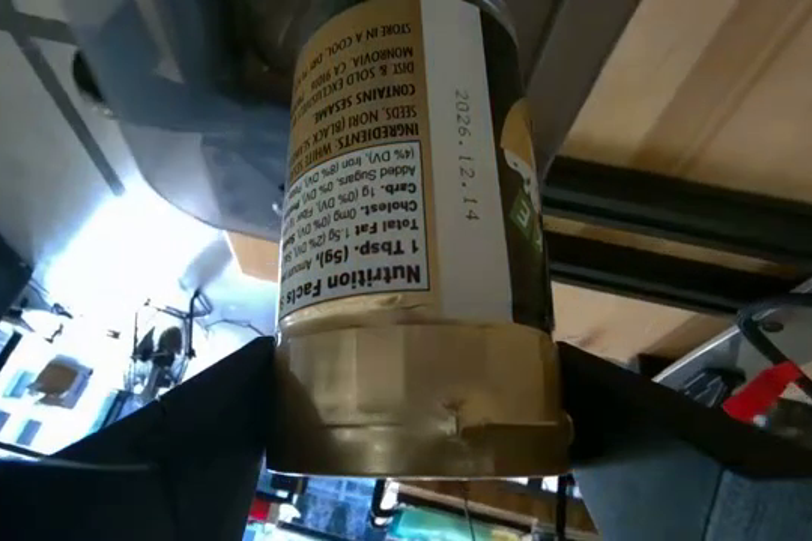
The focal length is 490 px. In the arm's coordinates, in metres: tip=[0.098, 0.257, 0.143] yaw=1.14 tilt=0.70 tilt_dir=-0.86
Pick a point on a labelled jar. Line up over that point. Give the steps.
Labelled jar: pixel (406, 196)
Going straight down, the gripper lands at: (516, 30)
Gap right in the picture ~ -0.008 m
Gap up in the picture ~ 0.036 m (measured in the arm's xy plane; from this camera angle, the point appears below the landing spot)
Picture right, in the arm's axes = (cos(yaw), sin(yaw)) = (cos(1.14), sin(1.14)) = (0.418, 0.909)
Picture up, in the arm's axes = (-sin(yaw), cos(yaw)) = (-0.909, 0.418)
Move = gap right * picture right + gap up * picture up = -0.008 * (0.418, 0.909) + 0.036 * (-0.909, 0.418) = (-0.036, 0.008) m
Target = tip + move = (0.098, 0.257) + (-0.036, 0.008) = (0.062, 0.265) m
Length of the move = sqrt((-0.036)**2 + 0.008**2) = 0.037 m
Already lined up (within 0.02 m)? 0.037 >= 0.02, so no
